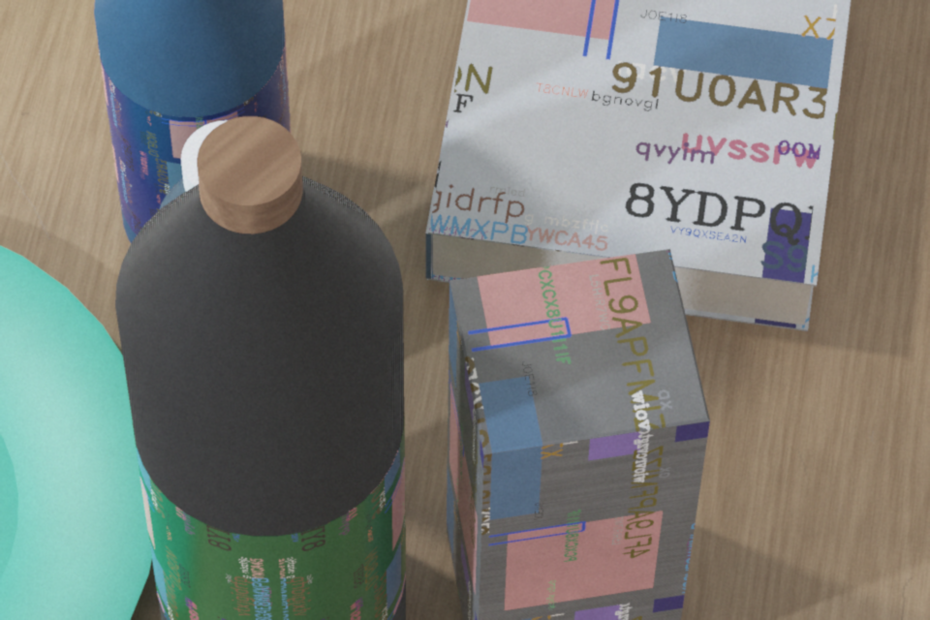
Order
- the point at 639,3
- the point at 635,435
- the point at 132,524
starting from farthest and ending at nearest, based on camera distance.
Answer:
the point at 639,3 → the point at 132,524 → the point at 635,435

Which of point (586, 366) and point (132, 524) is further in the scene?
point (132, 524)

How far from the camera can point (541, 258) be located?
1.37 metres

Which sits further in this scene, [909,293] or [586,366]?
[909,293]

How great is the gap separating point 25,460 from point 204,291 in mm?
288

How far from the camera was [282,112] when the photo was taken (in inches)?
52.40

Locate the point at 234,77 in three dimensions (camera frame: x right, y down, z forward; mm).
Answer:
(-80, -81, 1278)

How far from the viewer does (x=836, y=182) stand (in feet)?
4.65

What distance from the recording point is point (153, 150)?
51.83 inches

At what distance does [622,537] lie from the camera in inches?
48.15

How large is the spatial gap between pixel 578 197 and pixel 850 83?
0.446 feet

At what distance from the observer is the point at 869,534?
1.34 meters

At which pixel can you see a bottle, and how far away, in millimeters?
(267,391), 1097 millimeters

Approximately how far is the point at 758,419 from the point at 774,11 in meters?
0.16

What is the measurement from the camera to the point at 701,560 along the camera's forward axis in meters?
1.34

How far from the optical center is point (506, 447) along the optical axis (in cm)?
115.3

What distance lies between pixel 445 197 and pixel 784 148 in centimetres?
12.9

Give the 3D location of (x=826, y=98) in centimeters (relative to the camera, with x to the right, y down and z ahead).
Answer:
(13.7, -8.0, 139.5)
